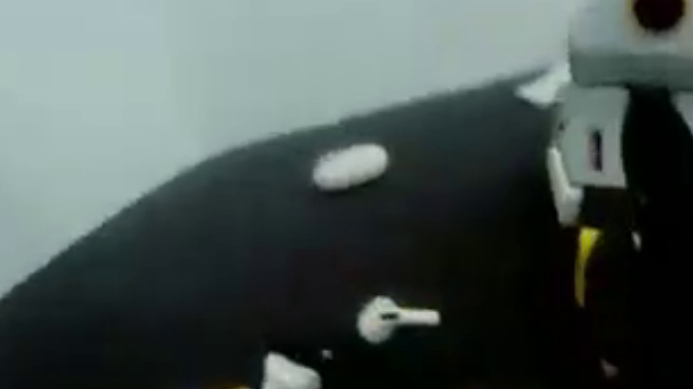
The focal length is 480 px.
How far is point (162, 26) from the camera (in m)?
0.72
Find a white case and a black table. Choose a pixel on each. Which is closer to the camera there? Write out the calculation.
White case: at (346, 164), depth ~ 39.2 cm
Black table: at (71, 324), depth ~ 29.9 cm
Compare the depths: 29.9 < 39.2
Closer to the camera: black table
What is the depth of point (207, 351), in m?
0.22
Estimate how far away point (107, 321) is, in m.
0.29
